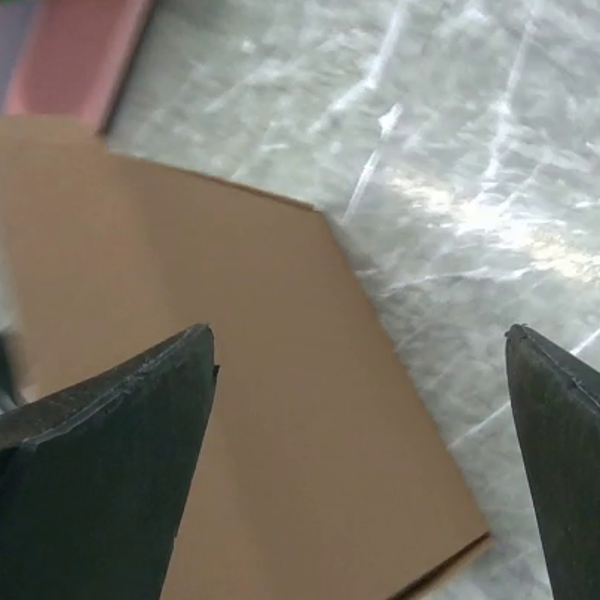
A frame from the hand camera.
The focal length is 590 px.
1. How far away from the viewer does the cardboard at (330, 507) sit? Answer in centimeters.
26.6 cm.
2. Relative to where the hand is now, is the cardboard left or right?
Left.
